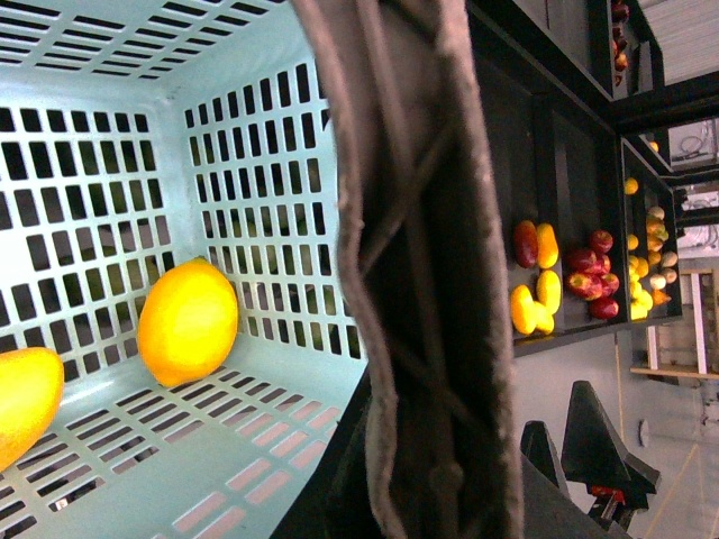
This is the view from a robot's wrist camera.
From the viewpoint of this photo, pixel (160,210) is 312mm away.
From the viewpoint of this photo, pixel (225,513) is 207mm away.
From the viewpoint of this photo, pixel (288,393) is 299mm away.
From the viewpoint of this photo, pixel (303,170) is 270mm away.
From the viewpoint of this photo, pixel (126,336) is 301mm away.
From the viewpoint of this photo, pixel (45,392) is 236mm away.
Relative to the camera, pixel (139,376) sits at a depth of 308mm.
